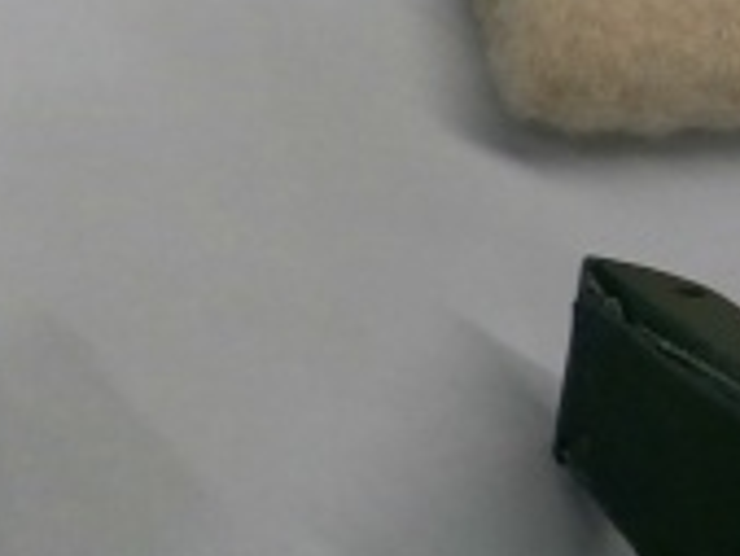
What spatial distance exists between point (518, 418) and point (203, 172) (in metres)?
0.048

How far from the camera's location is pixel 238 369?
0.110 metres

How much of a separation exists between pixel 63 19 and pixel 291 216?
0.149 ft

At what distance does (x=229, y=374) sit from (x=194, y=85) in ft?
0.141

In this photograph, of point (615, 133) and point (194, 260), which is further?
point (615, 133)

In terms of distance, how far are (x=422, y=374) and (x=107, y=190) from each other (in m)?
0.045

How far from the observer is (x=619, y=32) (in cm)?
12.3

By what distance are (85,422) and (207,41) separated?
0.059 meters

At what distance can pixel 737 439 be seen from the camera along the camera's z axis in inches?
2.97

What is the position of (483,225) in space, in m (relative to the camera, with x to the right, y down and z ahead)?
(0.013, -0.007, 0.125)

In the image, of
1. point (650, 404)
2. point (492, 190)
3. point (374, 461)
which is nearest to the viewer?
point (650, 404)

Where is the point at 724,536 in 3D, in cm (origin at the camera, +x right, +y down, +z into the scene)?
(2.5, 1.9, 7.8)

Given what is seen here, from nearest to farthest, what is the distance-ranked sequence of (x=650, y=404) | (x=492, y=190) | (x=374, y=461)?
(x=650, y=404) < (x=374, y=461) < (x=492, y=190)

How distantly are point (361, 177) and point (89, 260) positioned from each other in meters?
0.037

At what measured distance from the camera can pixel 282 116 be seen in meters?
0.128

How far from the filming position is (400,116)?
0.432 ft

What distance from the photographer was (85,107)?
124mm

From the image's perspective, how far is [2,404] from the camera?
102 mm

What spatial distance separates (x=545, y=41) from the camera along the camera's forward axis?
0.124 m

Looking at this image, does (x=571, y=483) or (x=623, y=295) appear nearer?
(x=623, y=295)

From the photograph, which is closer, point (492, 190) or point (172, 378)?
point (172, 378)

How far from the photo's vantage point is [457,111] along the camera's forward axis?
5.26 inches

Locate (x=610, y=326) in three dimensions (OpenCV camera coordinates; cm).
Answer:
(2.0, 0.4, 8.9)
